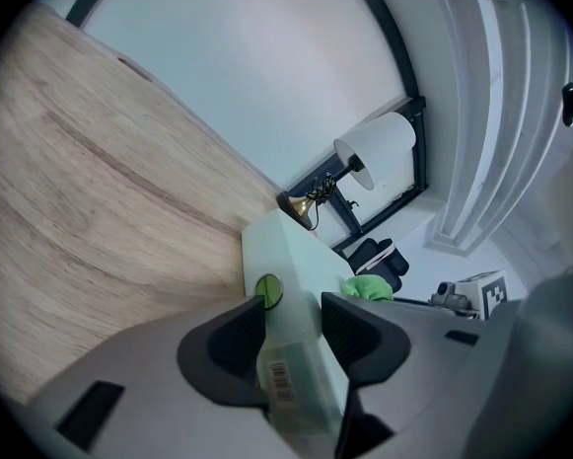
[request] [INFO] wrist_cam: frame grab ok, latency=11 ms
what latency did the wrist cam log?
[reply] The wrist cam logged a latency of 11 ms.
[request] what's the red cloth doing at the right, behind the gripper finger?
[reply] no red cloth there, it's bright green
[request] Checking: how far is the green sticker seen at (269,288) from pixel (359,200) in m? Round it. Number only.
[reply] 1.24
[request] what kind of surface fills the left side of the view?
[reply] light wood-grain surface
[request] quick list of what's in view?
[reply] gripper fingers, white box, lamp, green cloth, black chair, black-and-white marker, wood-grain surface
